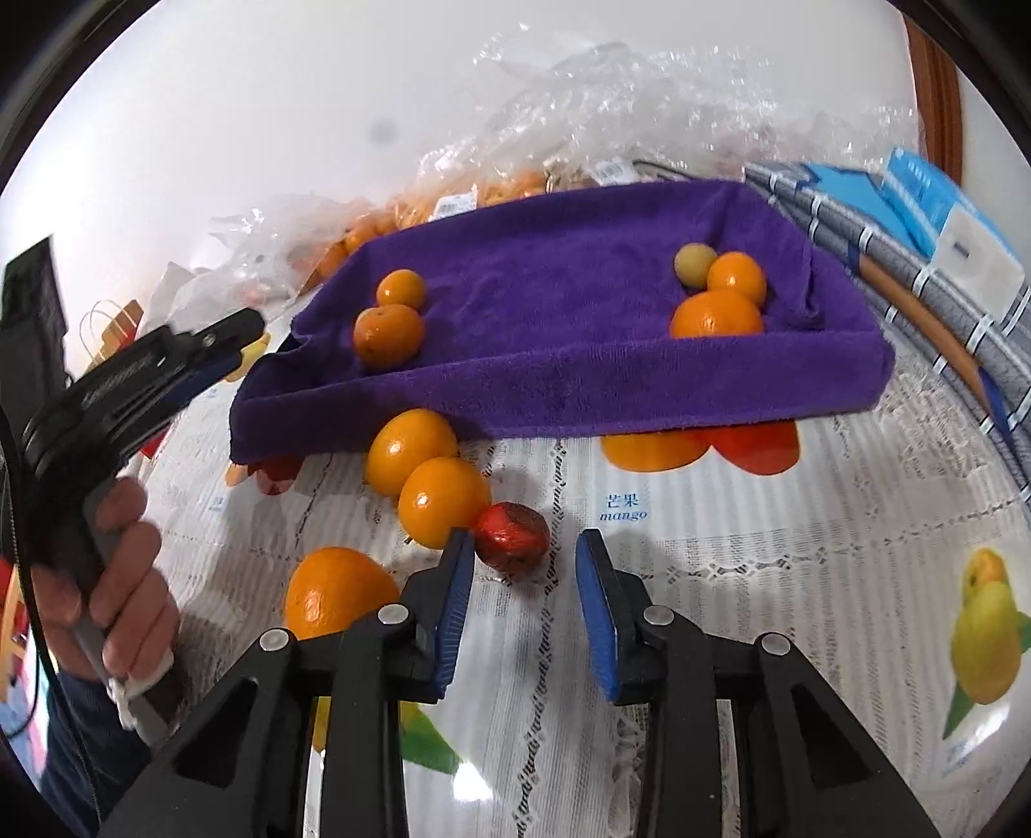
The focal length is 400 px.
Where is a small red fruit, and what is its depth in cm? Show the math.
Location: (510, 534)
Edges: (477, 521), (543, 554)
Apparent size = √((543 − 477)² + (554 − 521)²) = 74 px
Actual size ≈ 2.4 cm
Distance from the camera = focal length × actual size ÷ apparent size = 400 × 2.4 ÷ 74 = 13.0 cm
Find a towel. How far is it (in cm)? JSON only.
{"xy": [553, 301], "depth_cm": 22.3}
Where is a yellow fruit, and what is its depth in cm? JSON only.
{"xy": [413, 438], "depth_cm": 14.9}
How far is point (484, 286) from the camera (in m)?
0.253
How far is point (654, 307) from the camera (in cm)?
19.4
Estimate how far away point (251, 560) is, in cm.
16.5
